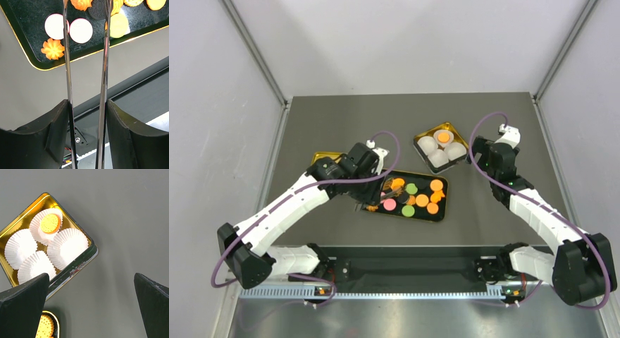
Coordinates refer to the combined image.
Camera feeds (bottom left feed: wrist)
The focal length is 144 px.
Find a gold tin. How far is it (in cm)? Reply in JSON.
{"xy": [69, 273], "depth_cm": 27.5}
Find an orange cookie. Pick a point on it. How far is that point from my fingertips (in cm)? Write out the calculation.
Where the fingertips would meet: at (91, 276), depth ≈ 14.9 cm
Orange cookie: at (49, 223), depth ≈ 32.5 cm
Ahead = object depth - fingertip depth = 32.5 - 14.9 = 17.6 cm
Right of the fingertips ≈ -9.9 cm
Down from the fingertips ≈ -9.5 cm
Distance = sqrt(ahead^2 + right^2 + down^2) = sqrt(17.6^2 + (-9.9)^2 + (-9.5)^2) = 22.3 cm
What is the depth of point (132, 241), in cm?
28.8
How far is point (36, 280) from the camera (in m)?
0.117
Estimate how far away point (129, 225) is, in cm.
29.8
